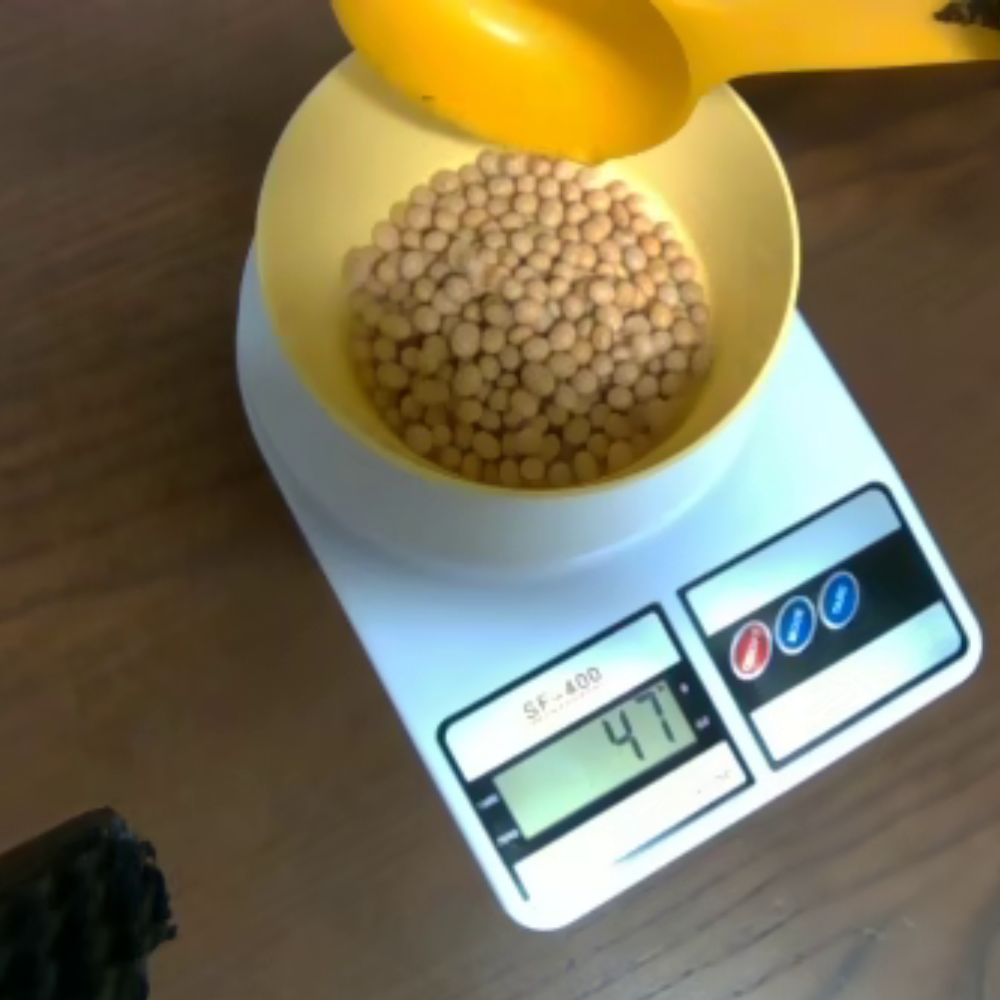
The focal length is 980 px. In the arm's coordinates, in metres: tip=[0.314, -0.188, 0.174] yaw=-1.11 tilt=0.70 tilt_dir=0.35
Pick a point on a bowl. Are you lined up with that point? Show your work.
Bowl: pixel (300, 181)
Where the gripper would land, going straight down: (556, 818)
Gap right in the picture ≈ -0.062 m
Gap up in the picture ≈ 0.138 m
Picture right, in the arm's axes = (cos(yaw), sin(yaw)) = (cos(-1.11), sin(-1.11)) = (0.445, -0.896)
Picture up, in the arm's axes = (-sin(yaw), cos(yaw)) = (0.896, 0.445)
Move = gap right × picture right + gap up × picture up = -0.062 × (0.445, -0.896) + 0.138 × (0.896, 0.445) = (0.096, 0.117) m
Goal = tip + move = (0.314, -0.188) + (0.096, 0.117) = (0.410, -0.071) m
Distance to move = √(0.096² + 0.117²) = 0.151 m
Lined up (within 0.02 m)? 0.151 ≥ 0.02, so no
